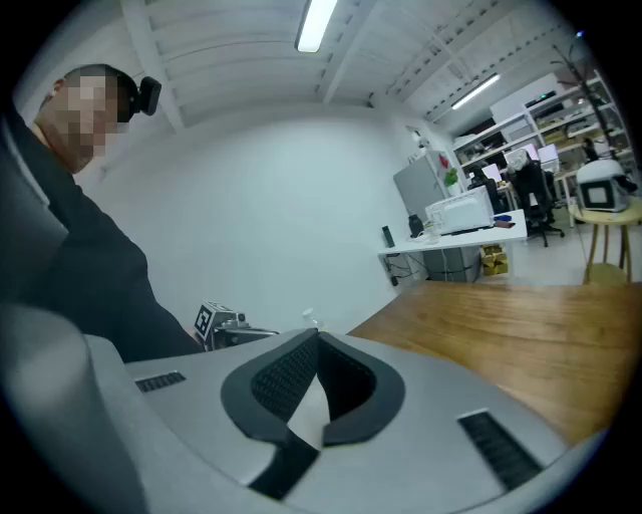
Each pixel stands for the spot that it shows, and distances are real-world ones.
The distance from point (294, 228) to point (313, 133) is 115 cm.
The camera depth at point (313, 133) is 142 cm.
Point (227, 193) is at a depth of 116 cm.
Along the camera's viewing axis, point (184, 254) is 103 cm out.
